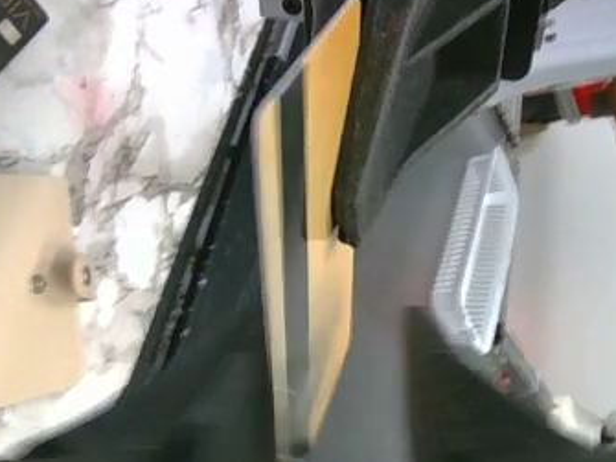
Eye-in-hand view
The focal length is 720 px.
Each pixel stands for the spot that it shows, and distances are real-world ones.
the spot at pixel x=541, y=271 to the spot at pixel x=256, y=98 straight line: 91.5 inches
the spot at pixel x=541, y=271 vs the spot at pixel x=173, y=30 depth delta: 86.2 inches
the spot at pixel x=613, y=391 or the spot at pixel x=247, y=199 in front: The spot at pixel x=247, y=199
